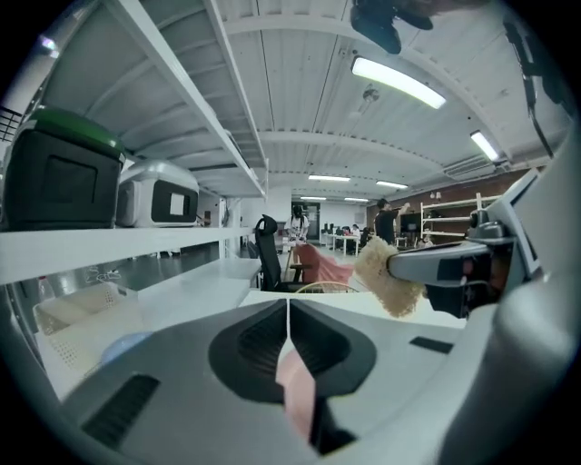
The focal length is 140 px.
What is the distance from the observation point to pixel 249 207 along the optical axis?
209.80 inches

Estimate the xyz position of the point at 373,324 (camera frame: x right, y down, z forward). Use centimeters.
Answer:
(4.2, 4.7, 5.4)

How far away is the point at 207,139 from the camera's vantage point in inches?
19.31

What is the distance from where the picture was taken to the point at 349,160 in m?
3.218

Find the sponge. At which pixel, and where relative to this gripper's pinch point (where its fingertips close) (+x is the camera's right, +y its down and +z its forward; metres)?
(387,278), offset (0.101, -0.001, 0.019)

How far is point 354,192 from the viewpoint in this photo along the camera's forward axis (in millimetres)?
4924

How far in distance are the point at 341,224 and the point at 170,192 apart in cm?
543.5

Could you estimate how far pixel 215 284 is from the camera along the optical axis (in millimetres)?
839

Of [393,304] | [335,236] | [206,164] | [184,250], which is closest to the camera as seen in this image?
[393,304]

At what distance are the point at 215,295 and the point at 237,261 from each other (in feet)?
2.971

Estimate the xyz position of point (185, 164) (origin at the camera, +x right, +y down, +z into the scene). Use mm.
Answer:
(-666, -428, 706)

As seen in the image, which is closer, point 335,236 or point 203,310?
point 203,310

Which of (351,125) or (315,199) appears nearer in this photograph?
(351,125)

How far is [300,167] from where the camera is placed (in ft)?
12.903

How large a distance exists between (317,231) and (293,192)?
5.722 feet

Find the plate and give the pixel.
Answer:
[296, 390]

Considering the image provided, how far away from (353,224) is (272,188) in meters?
3.483

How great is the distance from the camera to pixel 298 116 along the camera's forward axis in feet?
6.217

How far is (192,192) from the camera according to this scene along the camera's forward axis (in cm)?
49.1
